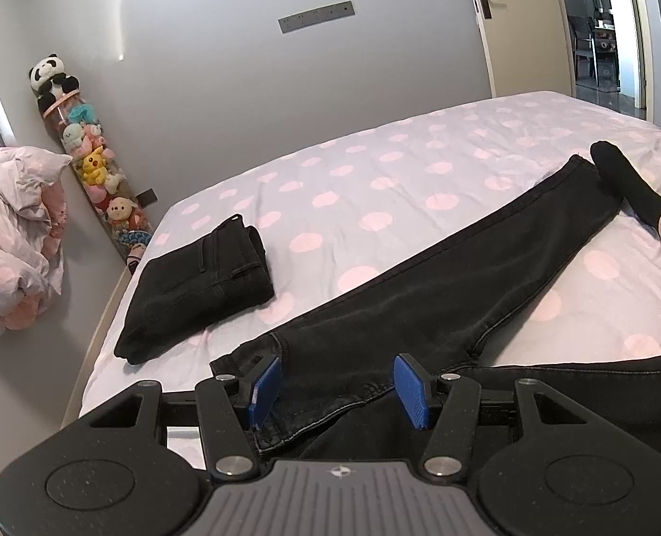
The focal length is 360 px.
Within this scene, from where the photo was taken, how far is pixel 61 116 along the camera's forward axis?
134.0cm

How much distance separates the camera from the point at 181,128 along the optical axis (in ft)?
5.686

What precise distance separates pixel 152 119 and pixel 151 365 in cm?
165.3

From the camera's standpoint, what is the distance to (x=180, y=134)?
1.751m

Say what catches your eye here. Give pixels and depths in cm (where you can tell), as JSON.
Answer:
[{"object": "polka-dot bed", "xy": [385, 160], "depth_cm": 92.5}, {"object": "open door", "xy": [527, 28], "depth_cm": 157.2}, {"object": "crumpled duvet", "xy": [5, 236]}, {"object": "black sock", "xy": [624, 179], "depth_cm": 45.6}]

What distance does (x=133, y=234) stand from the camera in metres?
1.788

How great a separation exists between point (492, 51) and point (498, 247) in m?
1.840

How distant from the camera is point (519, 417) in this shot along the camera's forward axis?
0.244 feet

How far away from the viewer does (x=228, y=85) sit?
65.52 inches

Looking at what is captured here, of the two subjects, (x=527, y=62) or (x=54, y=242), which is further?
(x=527, y=62)

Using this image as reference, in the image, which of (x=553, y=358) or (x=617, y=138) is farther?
(x=617, y=138)

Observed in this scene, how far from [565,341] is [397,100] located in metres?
1.803

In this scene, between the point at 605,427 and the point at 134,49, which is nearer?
the point at 605,427

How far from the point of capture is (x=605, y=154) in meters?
0.490

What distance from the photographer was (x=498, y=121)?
98.2 cm

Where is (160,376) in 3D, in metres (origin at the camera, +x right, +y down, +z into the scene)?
(-0.278, 0.175, 0.512)

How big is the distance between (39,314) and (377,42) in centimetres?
210.2

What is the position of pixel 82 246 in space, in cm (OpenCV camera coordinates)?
(-129.9, -11.9, 152.7)
